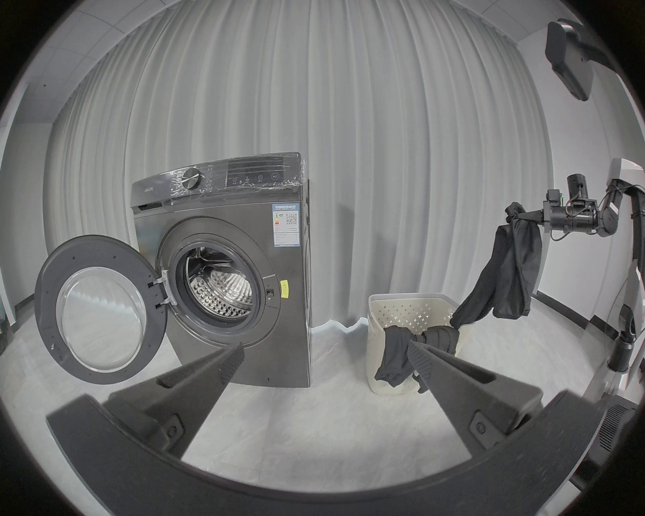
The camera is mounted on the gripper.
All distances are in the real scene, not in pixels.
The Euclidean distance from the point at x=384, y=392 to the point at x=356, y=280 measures 58cm.
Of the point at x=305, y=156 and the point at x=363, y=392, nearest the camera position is the point at x=363, y=392.
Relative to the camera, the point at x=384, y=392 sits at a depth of 59cm.
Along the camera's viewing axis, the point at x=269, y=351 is 57cm out.
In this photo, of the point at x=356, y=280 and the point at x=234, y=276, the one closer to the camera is the point at x=234, y=276.
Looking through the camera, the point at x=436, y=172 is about 78cm away.
